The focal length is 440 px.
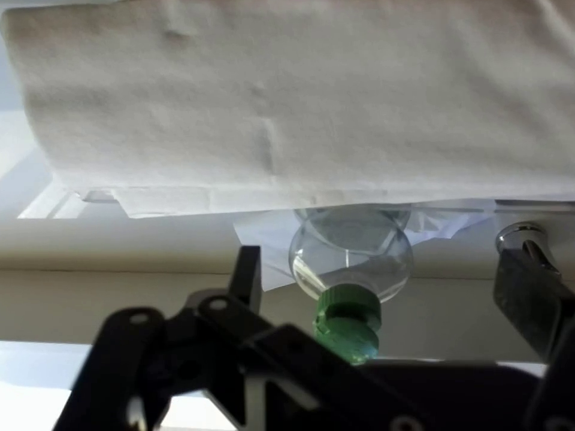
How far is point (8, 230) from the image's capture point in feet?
1.677

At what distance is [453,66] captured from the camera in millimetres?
155

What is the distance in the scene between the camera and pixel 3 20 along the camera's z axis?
17.7cm

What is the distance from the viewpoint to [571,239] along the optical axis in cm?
42.3

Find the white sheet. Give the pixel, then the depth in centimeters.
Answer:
(322, 113), 17.2 centimeters

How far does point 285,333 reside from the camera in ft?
0.313

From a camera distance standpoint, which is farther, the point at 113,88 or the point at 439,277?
the point at 439,277

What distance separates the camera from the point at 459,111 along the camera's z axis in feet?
0.536

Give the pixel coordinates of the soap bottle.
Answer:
[351,254]

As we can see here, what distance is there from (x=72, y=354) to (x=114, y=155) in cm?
37.0

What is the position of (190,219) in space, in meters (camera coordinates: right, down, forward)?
(-0.102, 0.005, 0.464)

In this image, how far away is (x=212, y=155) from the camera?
18.9 cm

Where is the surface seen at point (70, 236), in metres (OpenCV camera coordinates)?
(-0.246, 0.023, 0.502)

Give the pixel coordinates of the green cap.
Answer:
(348, 325)

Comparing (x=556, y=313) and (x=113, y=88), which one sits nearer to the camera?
(x=556, y=313)

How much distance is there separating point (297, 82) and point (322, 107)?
1.4cm

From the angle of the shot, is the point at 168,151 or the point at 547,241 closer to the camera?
the point at 168,151

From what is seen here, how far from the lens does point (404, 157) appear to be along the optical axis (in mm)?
176

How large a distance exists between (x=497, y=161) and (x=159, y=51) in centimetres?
13.8

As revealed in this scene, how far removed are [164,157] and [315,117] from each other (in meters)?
0.069
